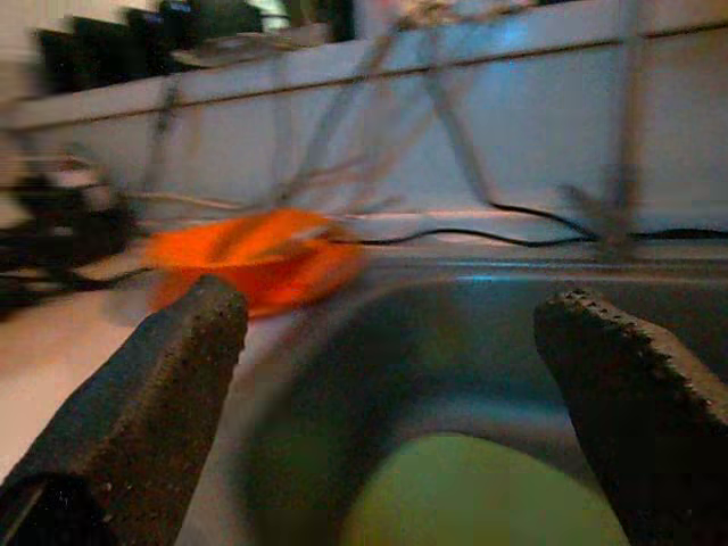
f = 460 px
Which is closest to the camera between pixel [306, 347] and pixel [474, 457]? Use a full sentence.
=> Between pixel [474, 457] and pixel [306, 347], the nearer to the camera turns out to be pixel [306, 347].
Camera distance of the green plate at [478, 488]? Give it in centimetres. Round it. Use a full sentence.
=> From where the picture was taken, the green plate at [478, 488] is about 39 centimeters away.
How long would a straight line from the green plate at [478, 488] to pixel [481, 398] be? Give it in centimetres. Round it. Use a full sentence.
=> The Euclidean distance from the green plate at [478, 488] to pixel [481, 398] measures 10 centimeters.
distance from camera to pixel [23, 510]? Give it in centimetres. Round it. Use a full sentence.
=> The z-distance from the camera to pixel [23, 510] is 5 centimeters.
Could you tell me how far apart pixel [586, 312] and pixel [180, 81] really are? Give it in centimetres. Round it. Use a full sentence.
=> As the crow flies, pixel [586, 312] to pixel [180, 81] is 61 centimeters.
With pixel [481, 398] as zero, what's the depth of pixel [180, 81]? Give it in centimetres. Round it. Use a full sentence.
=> Subtracting the depth of pixel [481, 398] from that of pixel [180, 81] gives 11 centimeters.
